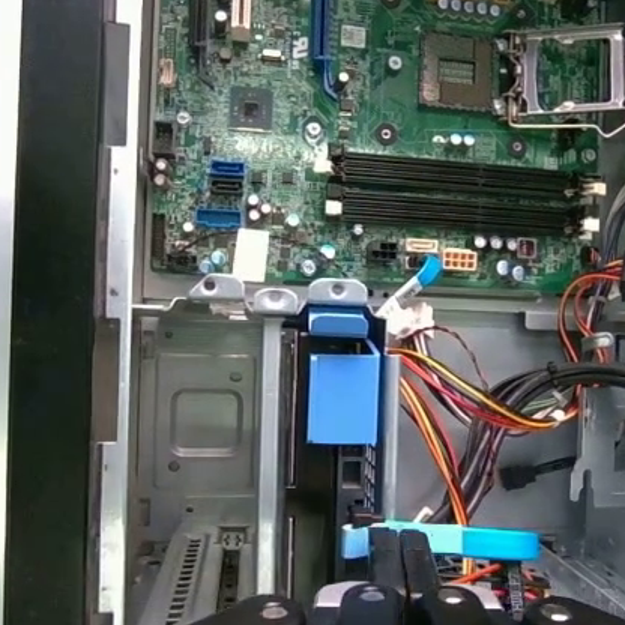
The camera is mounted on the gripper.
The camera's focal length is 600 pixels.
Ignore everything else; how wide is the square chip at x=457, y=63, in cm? 4.0 cm
